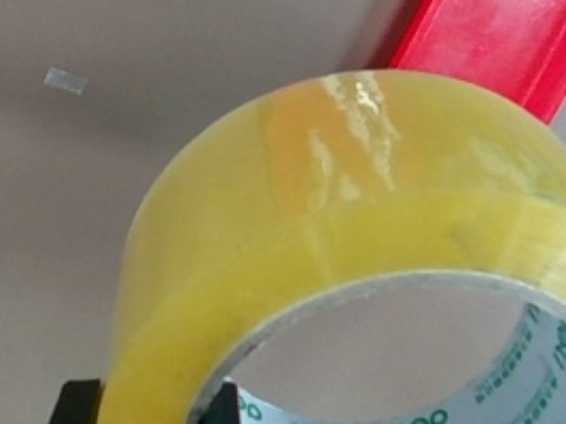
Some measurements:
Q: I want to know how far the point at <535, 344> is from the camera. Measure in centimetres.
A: ~19 centimetres
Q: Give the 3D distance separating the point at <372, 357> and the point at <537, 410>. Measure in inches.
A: ~33 inches
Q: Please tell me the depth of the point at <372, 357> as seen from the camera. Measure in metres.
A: ~1.01 metres
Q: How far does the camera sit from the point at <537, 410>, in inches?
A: ~7 inches
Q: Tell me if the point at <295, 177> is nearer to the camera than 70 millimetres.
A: No
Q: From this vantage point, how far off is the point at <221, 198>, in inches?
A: ~6 inches
